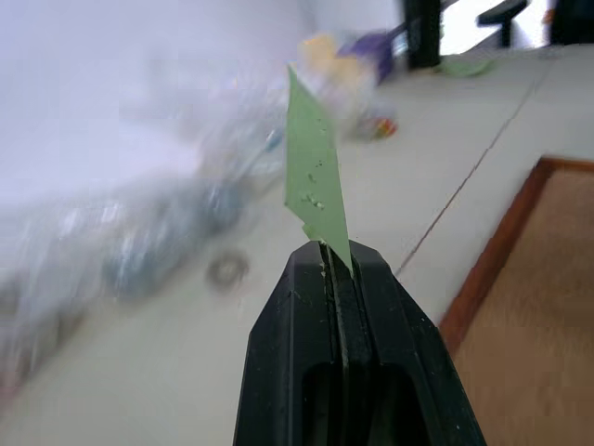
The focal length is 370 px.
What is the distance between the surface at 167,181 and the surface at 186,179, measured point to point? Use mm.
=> 23 mm
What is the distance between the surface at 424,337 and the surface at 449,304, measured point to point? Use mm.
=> 235 mm
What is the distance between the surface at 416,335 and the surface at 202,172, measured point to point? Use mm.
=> 434 mm
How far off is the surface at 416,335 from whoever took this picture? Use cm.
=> 6.2 cm
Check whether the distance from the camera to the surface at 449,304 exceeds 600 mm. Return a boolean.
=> false
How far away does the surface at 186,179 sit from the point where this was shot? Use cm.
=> 45.5 cm
